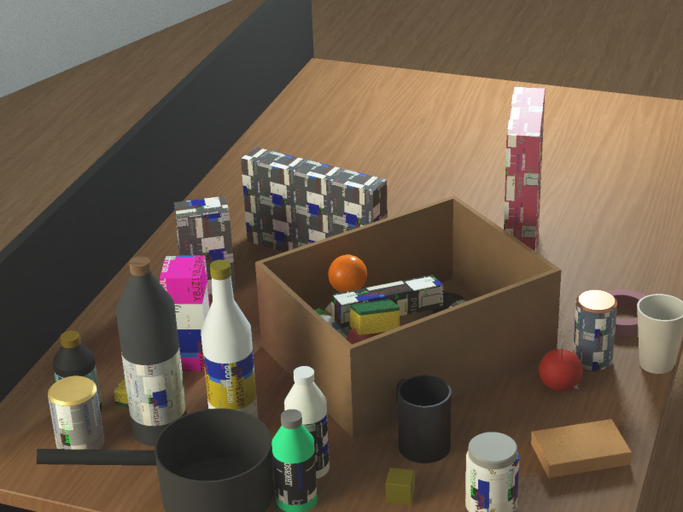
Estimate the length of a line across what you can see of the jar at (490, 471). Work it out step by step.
Real span ≈ 7.3 cm
Opposite edges: (466, 471), (518, 471)
Apparent span = 518 - 466 = 52 px
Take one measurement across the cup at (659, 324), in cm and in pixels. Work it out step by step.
Real span ≈ 12.8 cm
Opposite edges: (659, 294), (659, 373)
Apparent span = 373 - 294 = 79 px
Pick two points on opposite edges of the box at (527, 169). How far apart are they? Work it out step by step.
Real span ≈ 6.0 cm
Opposite edges: (506, 168), (541, 170)
Apparent span = sqrt((541 - 506)^2 + (170 - 168)^2) = 35 px
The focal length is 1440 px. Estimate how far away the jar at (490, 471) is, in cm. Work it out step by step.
Depth = focal length * real span / apparent span = 1440 * 7.3 / 52 = 202.2 cm
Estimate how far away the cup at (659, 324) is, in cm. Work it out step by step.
Depth = focal length * real span / apparent span = 1440 * 12.8 / 79 = 233.3 cm
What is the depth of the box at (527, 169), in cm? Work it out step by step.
Depth = focal length * real span / apparent span = 1440 * 6.0 / 35 = 246.9 cm
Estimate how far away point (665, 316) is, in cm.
236.5
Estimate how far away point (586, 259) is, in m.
2.664
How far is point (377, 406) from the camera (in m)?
2.235
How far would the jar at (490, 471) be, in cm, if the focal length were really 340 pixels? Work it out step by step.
Depth = focal length * real span / apparent span = 340 * 7.3 / 52 = 47.7 cm
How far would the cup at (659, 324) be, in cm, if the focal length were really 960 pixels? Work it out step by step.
Depth = focal length * real span / apparent span = 960 * 12.8 / 79 = 155.5 cm
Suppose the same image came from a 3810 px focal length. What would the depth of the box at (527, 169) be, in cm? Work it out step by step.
Depth = focal length * real span / apparent span = 3810 * 6.0 / 35 = 653.1 cm
